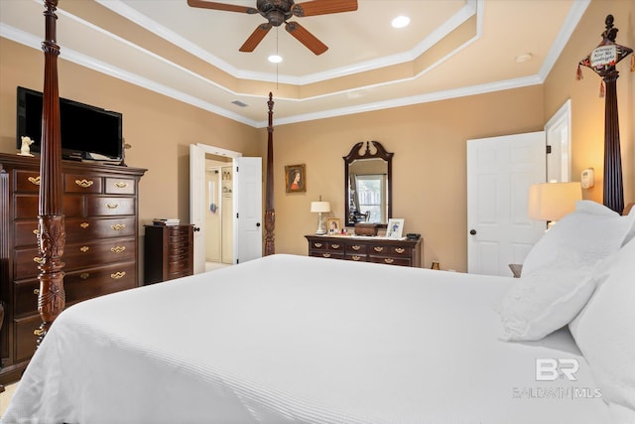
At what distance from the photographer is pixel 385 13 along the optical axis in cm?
278

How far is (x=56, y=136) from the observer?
1.49 metres

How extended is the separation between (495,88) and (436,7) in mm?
1567

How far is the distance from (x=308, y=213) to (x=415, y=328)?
13.4 ft

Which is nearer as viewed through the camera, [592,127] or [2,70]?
[592,127]

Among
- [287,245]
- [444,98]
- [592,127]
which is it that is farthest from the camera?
[287,245]

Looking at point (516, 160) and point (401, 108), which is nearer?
point (516, 160)

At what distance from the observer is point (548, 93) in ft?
10.8

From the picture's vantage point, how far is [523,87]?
359 centimetres

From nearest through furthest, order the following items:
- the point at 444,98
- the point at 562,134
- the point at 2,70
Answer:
the point at 2,70
the point at 562,134
the point at 444,98

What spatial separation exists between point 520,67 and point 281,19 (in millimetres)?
2651

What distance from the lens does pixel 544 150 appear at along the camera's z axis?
335cm

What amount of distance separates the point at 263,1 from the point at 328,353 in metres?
2.42

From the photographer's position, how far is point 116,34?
8.89 ft

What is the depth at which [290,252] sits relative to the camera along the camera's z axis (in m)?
5.13

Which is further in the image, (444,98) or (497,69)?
(444,98)

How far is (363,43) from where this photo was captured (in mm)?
3322

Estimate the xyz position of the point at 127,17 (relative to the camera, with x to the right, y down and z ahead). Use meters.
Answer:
(-1.76, -1.80, 2.77)

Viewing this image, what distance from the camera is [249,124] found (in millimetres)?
5328

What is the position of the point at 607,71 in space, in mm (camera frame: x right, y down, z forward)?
(1474, -711, 1522)

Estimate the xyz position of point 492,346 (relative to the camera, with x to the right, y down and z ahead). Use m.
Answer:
(0.51, 0.39, 0.87)

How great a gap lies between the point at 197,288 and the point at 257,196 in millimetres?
3582

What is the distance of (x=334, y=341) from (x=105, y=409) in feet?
2.55
